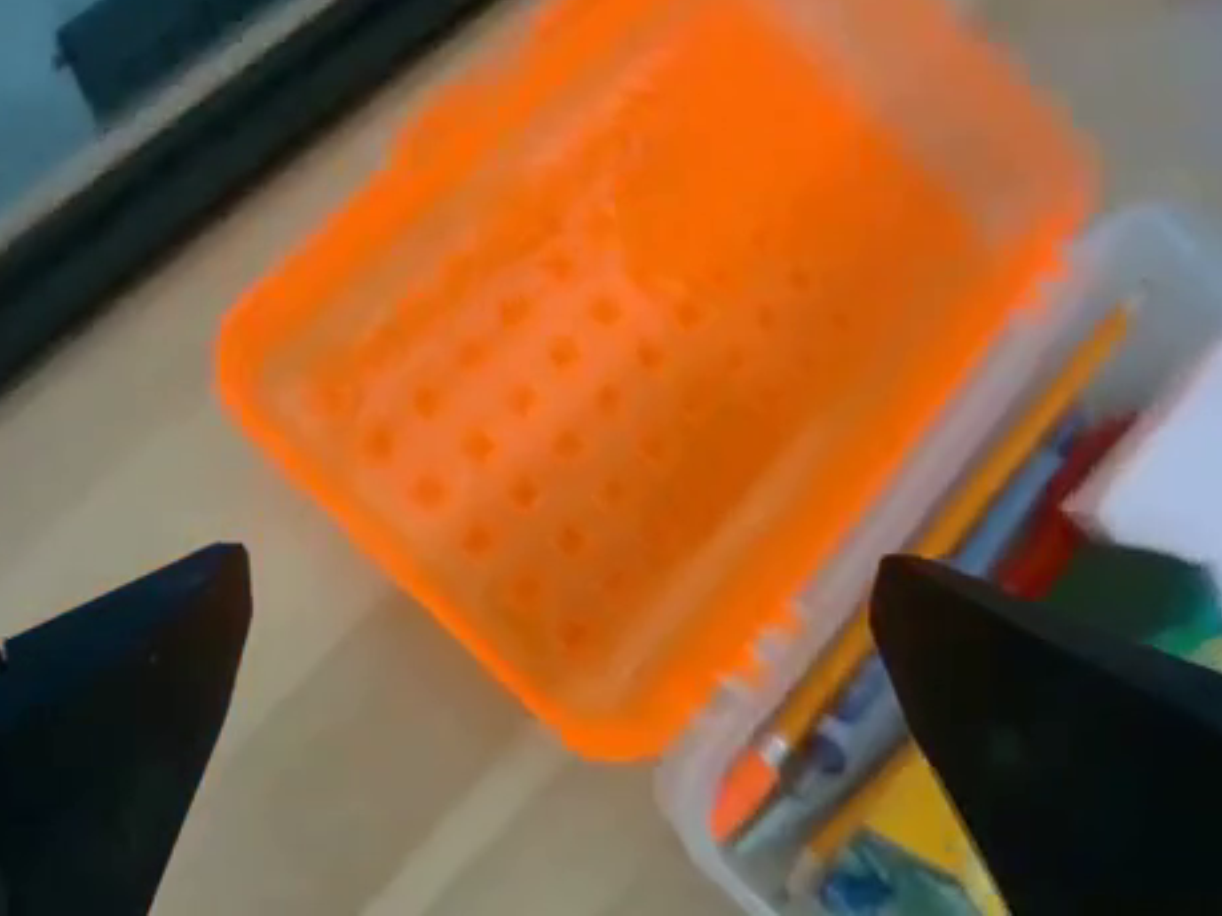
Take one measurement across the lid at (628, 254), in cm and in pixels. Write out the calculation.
Real size ≈ 14.2 cm
Edges: (454, 88), (878, 492)
Apparent size = √((878 - 454)² + (492 - 88)²) = 586 px
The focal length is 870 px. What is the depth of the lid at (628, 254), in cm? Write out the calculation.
Distance from the camera = focal length · real size / apparent size = 870 · 14.2 / 586 = 21.1 cm
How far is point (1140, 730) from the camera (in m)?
0.07
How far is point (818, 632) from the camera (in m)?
0.21
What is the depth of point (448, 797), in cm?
20.6
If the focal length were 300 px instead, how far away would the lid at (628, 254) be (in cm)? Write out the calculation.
Distance from the camera = focal length · real size / apparent size = 300 · 14.2 / 586 = 7.3 cm
